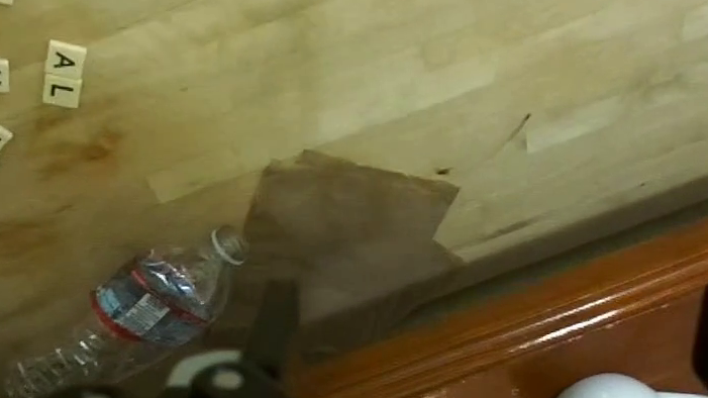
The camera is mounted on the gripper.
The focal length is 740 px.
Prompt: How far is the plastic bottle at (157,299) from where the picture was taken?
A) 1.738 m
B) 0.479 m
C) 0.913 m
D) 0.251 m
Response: B

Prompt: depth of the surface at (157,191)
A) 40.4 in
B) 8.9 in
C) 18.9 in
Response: C

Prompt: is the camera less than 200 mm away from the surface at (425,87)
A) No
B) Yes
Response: A

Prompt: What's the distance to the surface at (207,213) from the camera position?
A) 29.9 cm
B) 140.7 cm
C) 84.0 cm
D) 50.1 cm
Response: D

